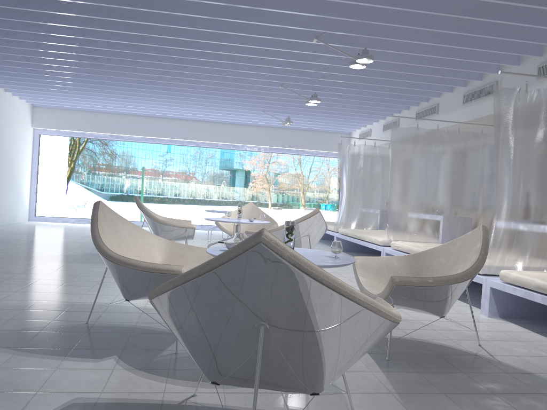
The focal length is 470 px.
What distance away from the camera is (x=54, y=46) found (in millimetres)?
5778

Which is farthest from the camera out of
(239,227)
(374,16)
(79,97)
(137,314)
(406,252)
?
(79,97)

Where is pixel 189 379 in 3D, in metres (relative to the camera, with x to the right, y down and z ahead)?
(-0.38, 0.79, 2.14)

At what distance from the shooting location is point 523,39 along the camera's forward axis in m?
4.41

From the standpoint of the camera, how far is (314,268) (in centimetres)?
130

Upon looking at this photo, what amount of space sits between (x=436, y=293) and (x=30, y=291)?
2.98 m

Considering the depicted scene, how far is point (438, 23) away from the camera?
4285 millimetres

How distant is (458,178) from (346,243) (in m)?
2.54

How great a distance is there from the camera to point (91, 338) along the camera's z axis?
103 inches

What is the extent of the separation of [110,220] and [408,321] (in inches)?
86.6

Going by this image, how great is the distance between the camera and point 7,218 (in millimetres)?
9082

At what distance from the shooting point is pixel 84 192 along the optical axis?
11.9 metres

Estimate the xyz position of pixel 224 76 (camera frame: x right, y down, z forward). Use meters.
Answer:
(-0.67, -1.76, 6.45)

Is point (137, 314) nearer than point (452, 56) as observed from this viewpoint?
Yes

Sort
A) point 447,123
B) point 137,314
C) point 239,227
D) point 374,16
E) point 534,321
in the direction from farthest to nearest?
point 447,123, point 239,227, point 374,16, point 534,321, point 137,314

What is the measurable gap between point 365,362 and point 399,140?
4012mm

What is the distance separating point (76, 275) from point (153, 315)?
164cm

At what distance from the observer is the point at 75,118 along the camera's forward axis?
10179mm

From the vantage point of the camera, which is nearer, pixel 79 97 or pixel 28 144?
pixel 79 97

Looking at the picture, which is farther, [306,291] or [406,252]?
[406,252]

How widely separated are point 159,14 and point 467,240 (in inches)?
138

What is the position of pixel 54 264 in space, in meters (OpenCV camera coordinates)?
(-2.28, 0.62, 4.95)

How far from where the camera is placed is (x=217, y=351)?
149cm
